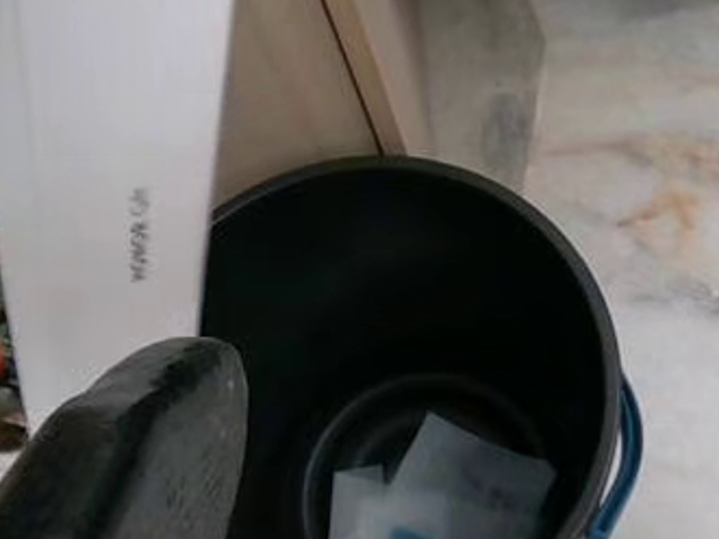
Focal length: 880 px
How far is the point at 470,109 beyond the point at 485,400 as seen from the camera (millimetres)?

about 150 millimeters

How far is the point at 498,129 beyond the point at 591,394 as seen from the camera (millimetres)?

about 379 millimeters

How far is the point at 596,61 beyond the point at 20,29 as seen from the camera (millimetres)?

about 655 millimeters

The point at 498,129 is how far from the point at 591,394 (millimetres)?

about 430 millimeters

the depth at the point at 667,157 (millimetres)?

about 800 millimeters

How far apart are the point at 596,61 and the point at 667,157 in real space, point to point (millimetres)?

about 126 millimeters

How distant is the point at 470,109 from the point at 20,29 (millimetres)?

about 699 millimeters

